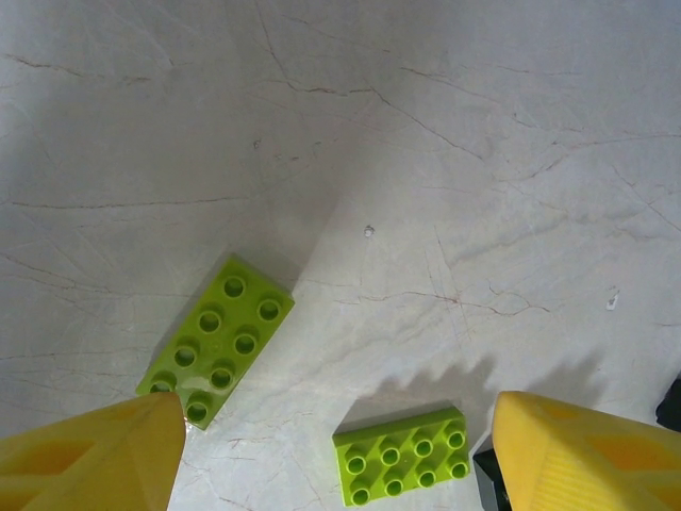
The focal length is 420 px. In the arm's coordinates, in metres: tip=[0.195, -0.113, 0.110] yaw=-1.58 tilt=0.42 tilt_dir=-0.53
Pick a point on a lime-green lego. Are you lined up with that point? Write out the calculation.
Lime-green lego: at (242, 308)
Spot straight below the gripper: (289, 318)
Error right in the image: about -0.020 m
Error up in the image: about 0.010 m
Image right, in the arm's axes = (cos(yaw), sin(yaw)) = (cos(-1.58), sin(-1.58)) = (-0.009, -1.000)
Image up, in the arm's axes = (-sin(yaw), cos(yaw)) = (1.000, -0.009)
Move = error right * image right + error up * image up = -0.020 * (-0.009, -1.000) + 0.010 * (1.000, -0.009) = (0.010, 0.020) m
Target = tip + move = (0.195, -0.113) + (0.010, 0.020) = (0.205, -0.093) m
Distance to move = sqrt(0.010^2 + 0.020^2) = 0.022 m
Lined up (within 0.02 m)? 0.022 >= 0.02, so no
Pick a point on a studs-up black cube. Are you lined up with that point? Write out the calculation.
Studs-up black cube: at (487, 473)
Spot straight below the gripper: (289, 318)
Error right in the image: about 0.092 m
Error up in the image: about -0.078 m
Image right, in the arm's axes = (cos(yaw), sin(yaw)) = (cos(-1.58), sin(-1.58)) = (-0.009, -1.000)
Image up, in the arm's axes = (-sin(yaw), cos(yaw)) = (1.000, -0.009)
Move = error right * image right + error up * image up = 0.092 * (-0.009, -1.000) + (-0.078) * (1.000, -0.009) = (-0.079, -0.091) m
Target = tip + move = (0.195, -0.113) + (-0.079, -0.091) = (0.116, -0.204) m
Distance to move = sqrt((-0.079)^2 + (-0.091)^2) = 0.121 m
Lined up (within 0.02 m)? 0.121 >= 0.02, so no
